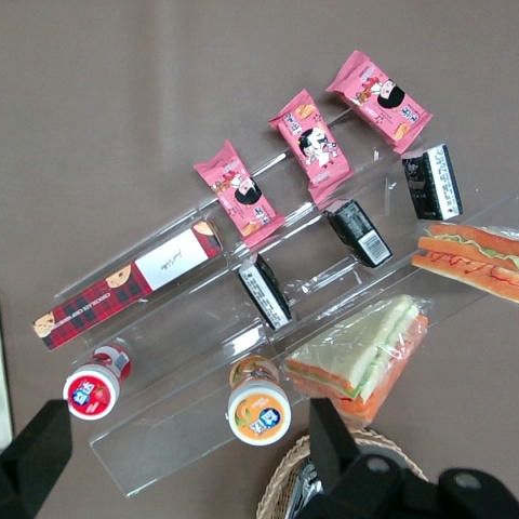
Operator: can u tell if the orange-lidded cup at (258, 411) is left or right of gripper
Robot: Right
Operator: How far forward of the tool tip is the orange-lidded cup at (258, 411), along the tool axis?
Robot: Approximately 19.5 cm
